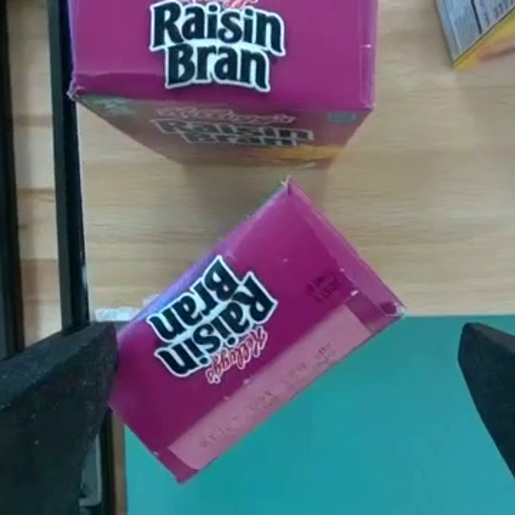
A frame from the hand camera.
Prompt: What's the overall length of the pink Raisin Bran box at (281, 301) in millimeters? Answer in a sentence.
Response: The actual length of the pink Raisin Bran box at (281, 301) is close to 67 mm.

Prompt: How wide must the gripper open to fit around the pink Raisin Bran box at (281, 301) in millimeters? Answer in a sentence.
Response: Width-wise, the pink Raisin Bran box at (281, 301) comes in at 38 mm.

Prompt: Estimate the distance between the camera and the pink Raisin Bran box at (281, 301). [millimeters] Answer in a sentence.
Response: The depth at the pink Raisin Bran box at (281, 301) is 105 mm.

